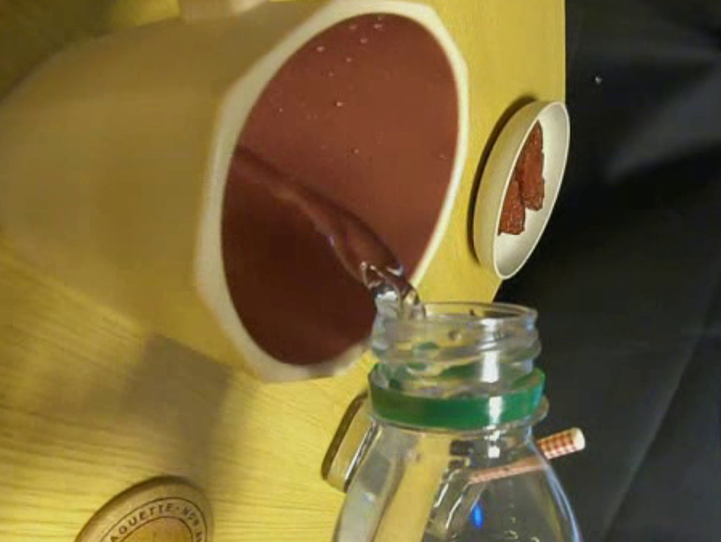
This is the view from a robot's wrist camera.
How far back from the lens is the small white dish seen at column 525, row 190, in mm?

~531 mm

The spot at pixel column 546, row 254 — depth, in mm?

~720 mm

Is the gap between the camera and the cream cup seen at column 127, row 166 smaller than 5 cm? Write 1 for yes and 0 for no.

0

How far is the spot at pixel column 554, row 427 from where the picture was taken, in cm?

~57.5 cm

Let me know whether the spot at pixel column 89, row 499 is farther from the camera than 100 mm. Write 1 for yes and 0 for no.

1

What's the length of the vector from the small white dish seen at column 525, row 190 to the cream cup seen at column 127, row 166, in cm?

~50.8 cm

